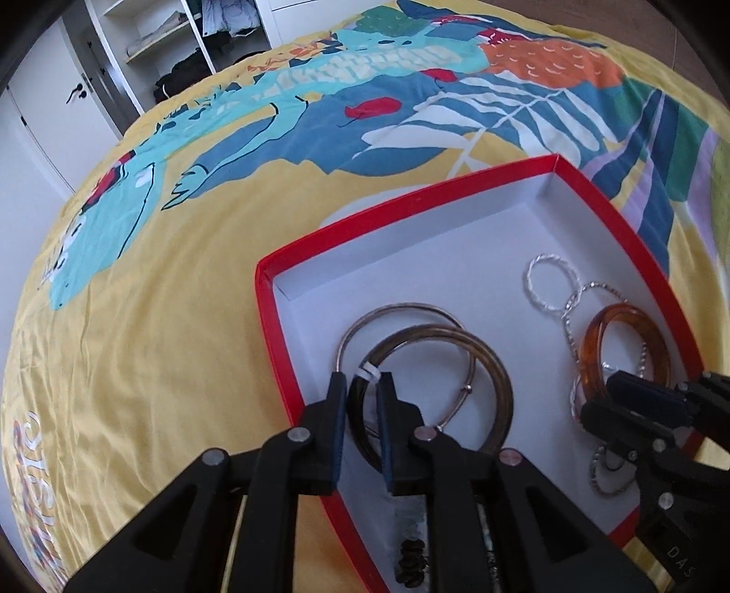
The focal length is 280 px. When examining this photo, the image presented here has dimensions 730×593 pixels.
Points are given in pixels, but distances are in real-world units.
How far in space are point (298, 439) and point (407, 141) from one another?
20.7cm

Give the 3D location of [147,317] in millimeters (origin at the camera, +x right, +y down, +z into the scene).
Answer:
(-167, 8, 172)

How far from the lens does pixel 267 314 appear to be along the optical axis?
119 mm

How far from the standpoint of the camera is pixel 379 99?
25.5 centimetres

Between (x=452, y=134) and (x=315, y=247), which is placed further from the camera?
(x=452, y=134)

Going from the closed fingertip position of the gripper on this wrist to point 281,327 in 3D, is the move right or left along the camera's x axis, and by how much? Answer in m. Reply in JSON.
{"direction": "left", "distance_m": 0.037}

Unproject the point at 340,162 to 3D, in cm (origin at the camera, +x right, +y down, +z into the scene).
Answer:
(-1.6, -11.2, 19.6)

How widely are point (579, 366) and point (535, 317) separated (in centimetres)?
3.8

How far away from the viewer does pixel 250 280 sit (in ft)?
0.54

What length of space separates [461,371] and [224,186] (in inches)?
9.56

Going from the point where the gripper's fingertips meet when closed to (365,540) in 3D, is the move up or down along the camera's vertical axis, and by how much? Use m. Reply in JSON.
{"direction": "down", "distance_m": 0.070}

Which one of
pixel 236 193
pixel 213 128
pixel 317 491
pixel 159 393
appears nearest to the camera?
pixel 317 491

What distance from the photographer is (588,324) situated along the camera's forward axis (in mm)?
120

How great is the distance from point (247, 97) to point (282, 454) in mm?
527

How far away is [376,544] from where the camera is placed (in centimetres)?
9.3

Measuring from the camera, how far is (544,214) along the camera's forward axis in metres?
0.15

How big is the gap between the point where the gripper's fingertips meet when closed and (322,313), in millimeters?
40

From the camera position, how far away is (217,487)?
54mm

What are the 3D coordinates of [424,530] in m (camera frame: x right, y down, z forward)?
(0.028, 0.100, 0.094)

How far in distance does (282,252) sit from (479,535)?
130 mm

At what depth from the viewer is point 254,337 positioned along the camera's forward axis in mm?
148

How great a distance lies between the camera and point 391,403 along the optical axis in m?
0.10

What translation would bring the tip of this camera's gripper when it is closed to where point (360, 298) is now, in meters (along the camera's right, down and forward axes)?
(0.000, -0.039, 0.016)

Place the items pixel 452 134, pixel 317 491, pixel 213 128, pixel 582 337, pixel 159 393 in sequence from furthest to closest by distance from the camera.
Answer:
pixel 213 128, pixel 452 134, pixel 159 393, pixel 582 337, pixel 317 491

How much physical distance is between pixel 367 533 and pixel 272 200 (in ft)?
0.71

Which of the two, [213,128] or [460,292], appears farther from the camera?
[213,128]

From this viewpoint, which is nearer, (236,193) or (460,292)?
(460,292)
